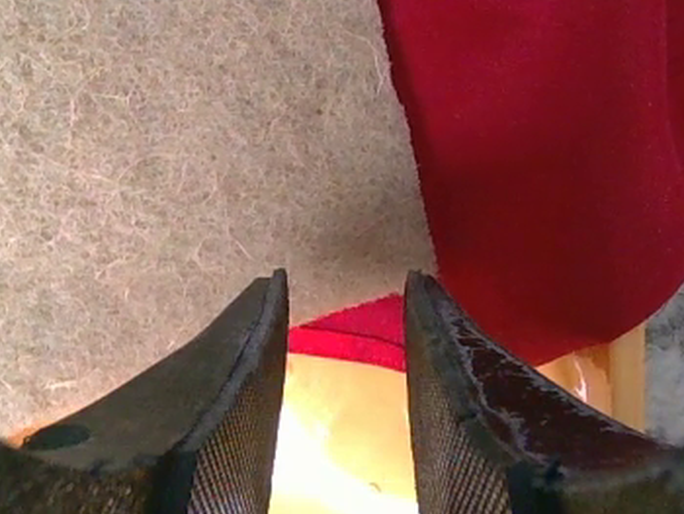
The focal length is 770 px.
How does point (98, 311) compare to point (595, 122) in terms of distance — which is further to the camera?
point (98, 311)

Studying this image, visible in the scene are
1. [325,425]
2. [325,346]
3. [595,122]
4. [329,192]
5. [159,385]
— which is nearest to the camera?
[159,385]

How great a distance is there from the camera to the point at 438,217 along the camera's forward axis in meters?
0.153

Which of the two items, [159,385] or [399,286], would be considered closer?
[159,385]

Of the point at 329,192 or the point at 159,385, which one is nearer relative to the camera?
the point at 159,385

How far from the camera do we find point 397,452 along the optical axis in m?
0.213

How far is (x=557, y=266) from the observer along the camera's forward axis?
141 millimetres

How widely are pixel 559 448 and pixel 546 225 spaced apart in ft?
0.249

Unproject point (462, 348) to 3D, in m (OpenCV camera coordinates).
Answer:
(0.016, 0.012, 0.104)

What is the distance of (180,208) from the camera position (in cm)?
15.3

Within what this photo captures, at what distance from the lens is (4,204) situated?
149 mm

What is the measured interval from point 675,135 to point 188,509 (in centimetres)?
10.8

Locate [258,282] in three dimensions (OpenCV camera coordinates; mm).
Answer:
(-15, 4, 138)

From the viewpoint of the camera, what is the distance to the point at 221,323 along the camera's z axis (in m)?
0.115

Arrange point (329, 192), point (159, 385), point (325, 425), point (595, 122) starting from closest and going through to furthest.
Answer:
point (159, 385) → point (595, 122) → point (329, 192) → point (325, 425)

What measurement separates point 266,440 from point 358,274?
0.052 metres

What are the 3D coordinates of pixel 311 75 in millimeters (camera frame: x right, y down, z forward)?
(-6, -35, 146)

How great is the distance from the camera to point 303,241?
15.7 centimetres

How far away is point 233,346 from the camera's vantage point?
0.105m

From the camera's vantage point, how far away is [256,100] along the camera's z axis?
14.7 centimetres

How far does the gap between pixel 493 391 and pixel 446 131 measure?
2.74 inches

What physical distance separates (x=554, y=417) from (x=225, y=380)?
3.8cm
